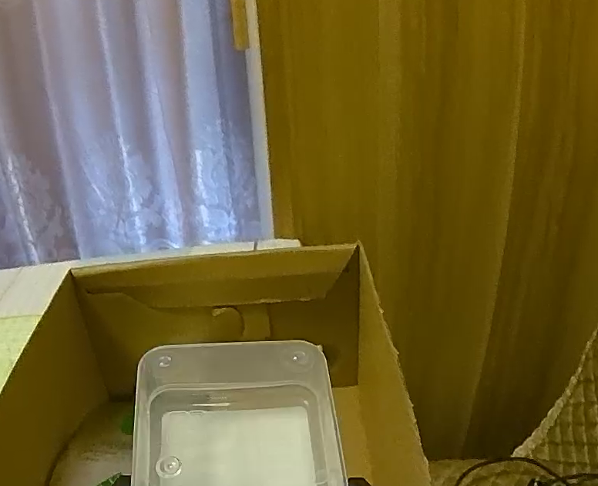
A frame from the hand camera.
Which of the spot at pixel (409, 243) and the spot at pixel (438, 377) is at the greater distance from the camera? The spot at pixel (438, 377).
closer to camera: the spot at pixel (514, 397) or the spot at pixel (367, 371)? The spot at pixel (367, 371).
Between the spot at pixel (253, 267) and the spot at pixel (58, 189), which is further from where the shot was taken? The spot at pixel (58, 189).
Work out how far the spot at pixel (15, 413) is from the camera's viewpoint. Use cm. 28.4 cm.
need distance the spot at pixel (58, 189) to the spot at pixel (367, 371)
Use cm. 133.8 cm.
